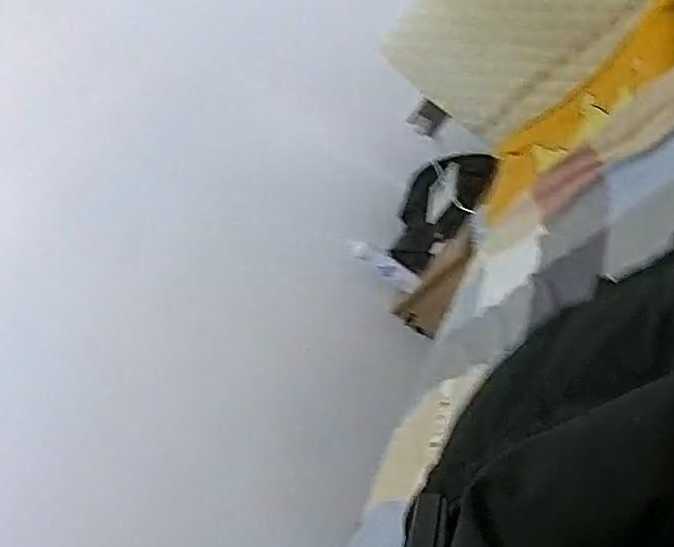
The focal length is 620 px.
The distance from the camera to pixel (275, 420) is 1.60 m.
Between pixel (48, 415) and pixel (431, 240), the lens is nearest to pixel (48, 415).
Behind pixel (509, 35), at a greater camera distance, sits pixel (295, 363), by 0.34 m.
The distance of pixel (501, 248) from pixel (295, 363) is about 0.70 m.
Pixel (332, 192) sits 1.97 m from the camera.
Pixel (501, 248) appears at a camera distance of 1.25 m.
